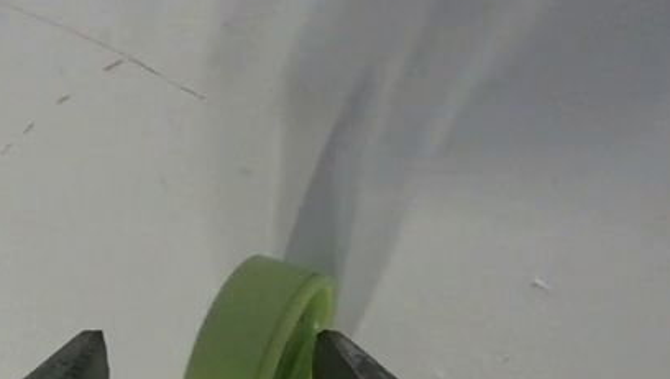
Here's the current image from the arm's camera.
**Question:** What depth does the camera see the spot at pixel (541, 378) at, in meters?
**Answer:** 0.172 meters

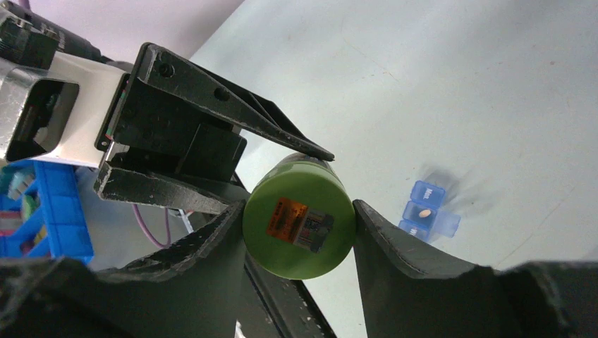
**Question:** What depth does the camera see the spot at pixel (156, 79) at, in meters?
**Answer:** 0.164 meters

